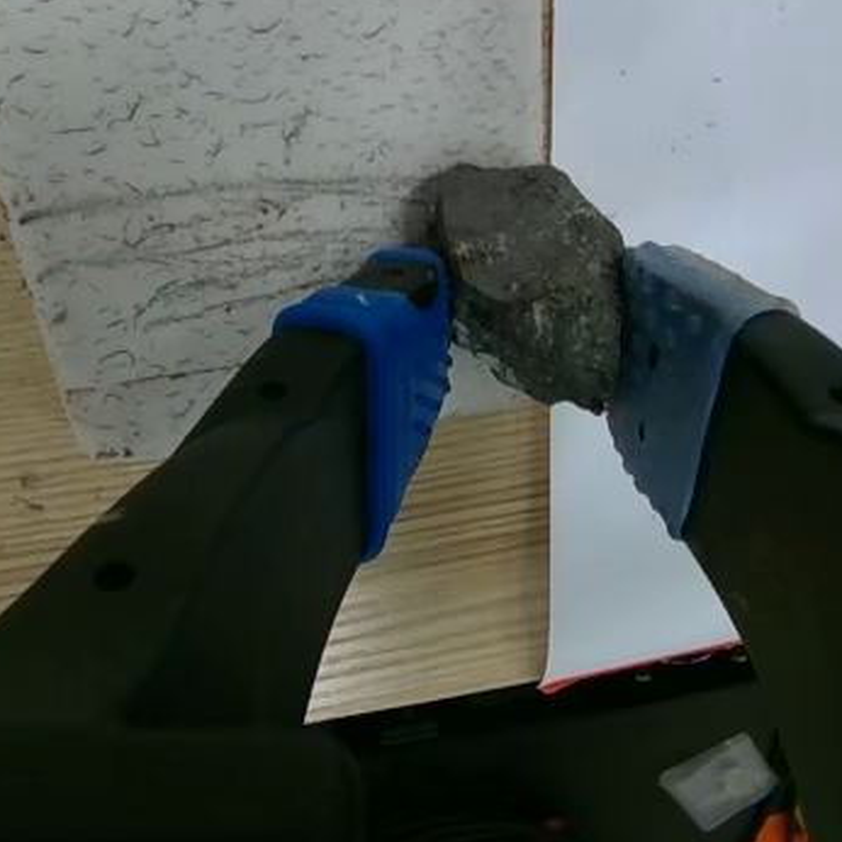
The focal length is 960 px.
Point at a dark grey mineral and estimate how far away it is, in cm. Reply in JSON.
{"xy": [531, 254], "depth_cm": 12.0}
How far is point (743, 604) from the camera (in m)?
0.111
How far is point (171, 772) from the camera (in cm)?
5.1
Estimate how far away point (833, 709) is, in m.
0.095
